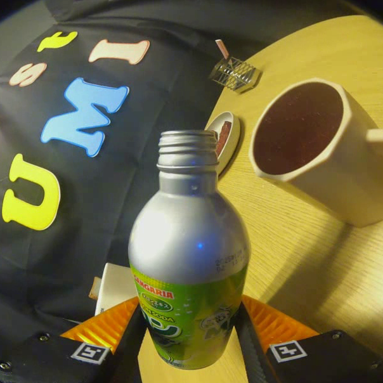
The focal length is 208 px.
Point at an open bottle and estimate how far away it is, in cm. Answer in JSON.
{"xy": [188, 252], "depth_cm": 8.5}
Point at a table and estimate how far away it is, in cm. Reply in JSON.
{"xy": [349, 265], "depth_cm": 14.3}
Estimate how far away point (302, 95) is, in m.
0.114
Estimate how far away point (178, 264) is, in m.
0.085
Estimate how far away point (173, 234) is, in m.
0.086
